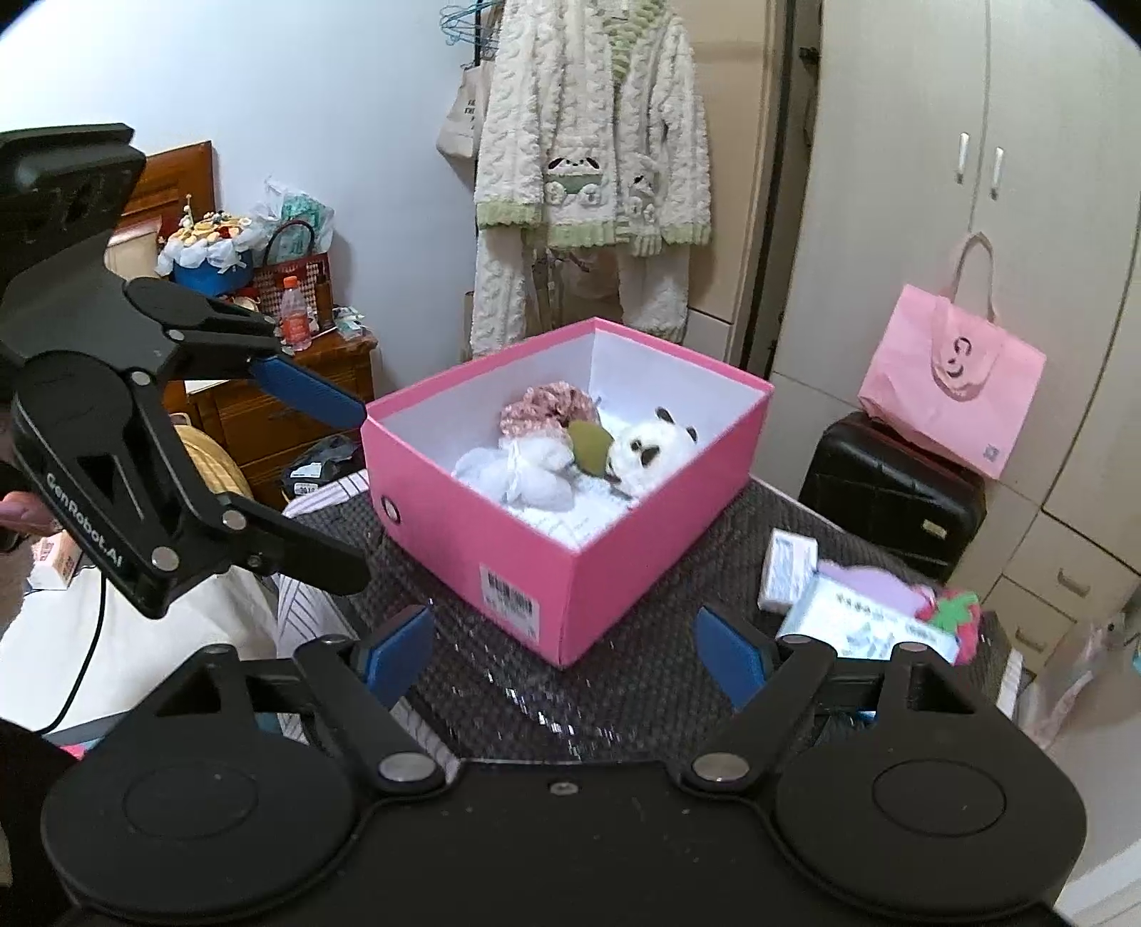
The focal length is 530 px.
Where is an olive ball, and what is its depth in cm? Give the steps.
Position in the image: (589, 446)
Endpoints: (583, 472), (592, 422)
Size in the image = √((592 - 583)² + (472 - 422)²) = 51 px
Actual size ≈ 4.6 cm
Depth = focal length · actual size / size in the image = 530 · 4.6 / 51 = 47.8 cm
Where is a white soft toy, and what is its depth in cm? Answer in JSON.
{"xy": [532, 471], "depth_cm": 44.1}
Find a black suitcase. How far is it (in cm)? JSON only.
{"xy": [891, 493], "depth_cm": 81.9}
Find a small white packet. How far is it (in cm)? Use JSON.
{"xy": [785, 571], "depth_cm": 38.6}
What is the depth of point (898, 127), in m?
0.67
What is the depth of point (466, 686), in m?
0.32
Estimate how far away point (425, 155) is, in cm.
129.0
